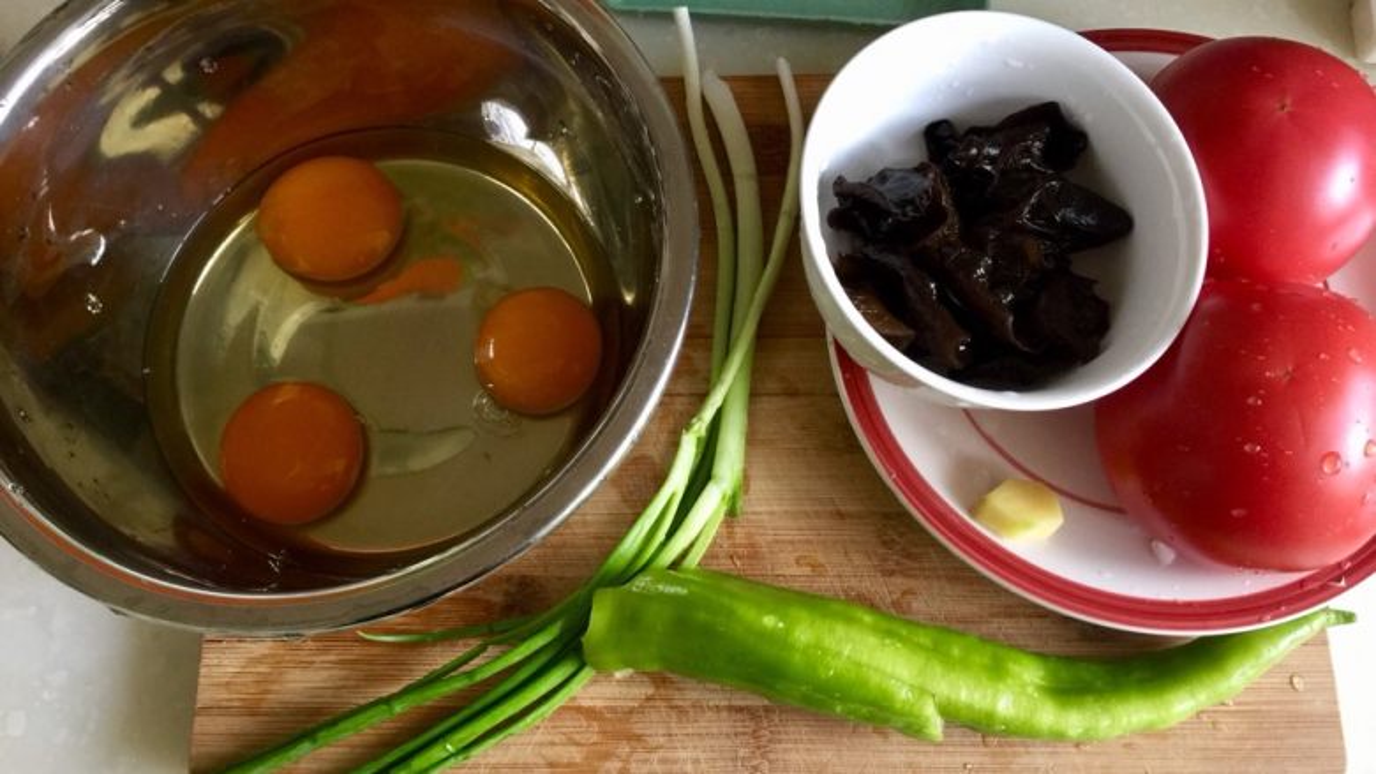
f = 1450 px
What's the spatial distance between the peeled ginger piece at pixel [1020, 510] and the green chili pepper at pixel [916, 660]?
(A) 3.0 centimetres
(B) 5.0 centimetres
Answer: (B) 5.0 centimetres
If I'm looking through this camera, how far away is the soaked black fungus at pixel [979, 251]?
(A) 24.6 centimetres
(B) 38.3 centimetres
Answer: (B) 38.3 centimetres
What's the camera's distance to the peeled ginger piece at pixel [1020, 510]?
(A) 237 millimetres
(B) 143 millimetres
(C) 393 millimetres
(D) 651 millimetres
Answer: (C) 393 millimetres
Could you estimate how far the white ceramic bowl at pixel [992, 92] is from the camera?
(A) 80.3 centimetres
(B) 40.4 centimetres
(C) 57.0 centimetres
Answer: (B) 40.4 centimetres
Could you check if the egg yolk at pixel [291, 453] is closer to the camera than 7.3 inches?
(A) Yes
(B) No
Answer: (B) No
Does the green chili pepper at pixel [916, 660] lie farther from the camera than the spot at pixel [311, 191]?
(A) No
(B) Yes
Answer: (A) No
